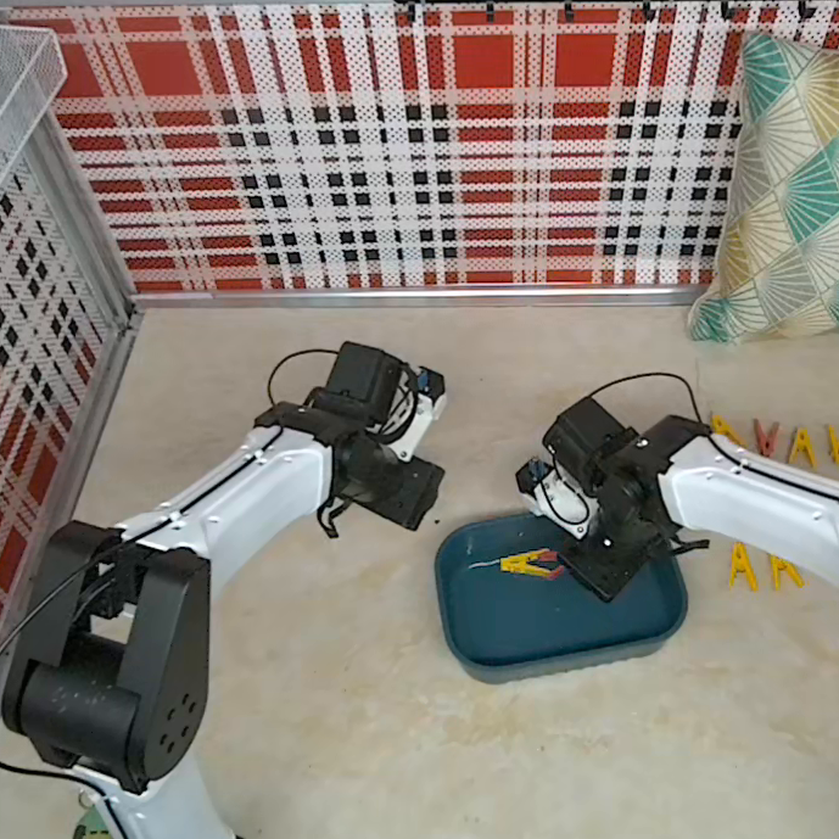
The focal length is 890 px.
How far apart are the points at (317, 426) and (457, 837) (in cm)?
41.2
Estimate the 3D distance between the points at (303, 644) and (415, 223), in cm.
57.6
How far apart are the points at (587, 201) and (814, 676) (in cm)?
64.4
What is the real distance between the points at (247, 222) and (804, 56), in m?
0.73
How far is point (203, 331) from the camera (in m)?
1.23
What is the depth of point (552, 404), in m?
1.14
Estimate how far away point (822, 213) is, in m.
0.99
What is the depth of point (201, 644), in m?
0.51
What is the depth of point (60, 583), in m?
0.49
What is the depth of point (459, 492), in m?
1.04
